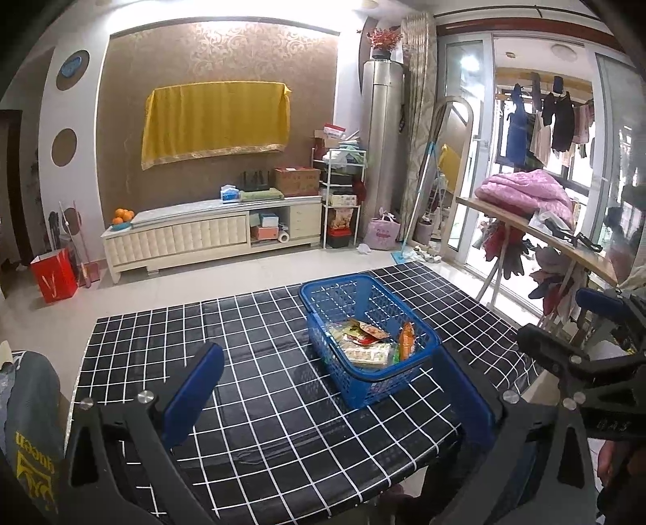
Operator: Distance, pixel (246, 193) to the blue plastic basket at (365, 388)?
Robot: Approximately 1.66 m.
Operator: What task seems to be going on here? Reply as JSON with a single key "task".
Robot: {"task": "moving packaged snacks into or out of a basket on a table"}
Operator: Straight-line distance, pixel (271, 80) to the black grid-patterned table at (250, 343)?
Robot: Approximately 2.01 m.
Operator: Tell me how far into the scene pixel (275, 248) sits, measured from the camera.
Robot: Looks like 1.93 m.
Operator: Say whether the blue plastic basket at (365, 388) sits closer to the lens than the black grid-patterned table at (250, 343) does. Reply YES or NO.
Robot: YES
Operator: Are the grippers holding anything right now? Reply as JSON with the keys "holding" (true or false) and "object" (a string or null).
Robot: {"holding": false, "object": null}
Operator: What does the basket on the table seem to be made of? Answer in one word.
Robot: Plastic
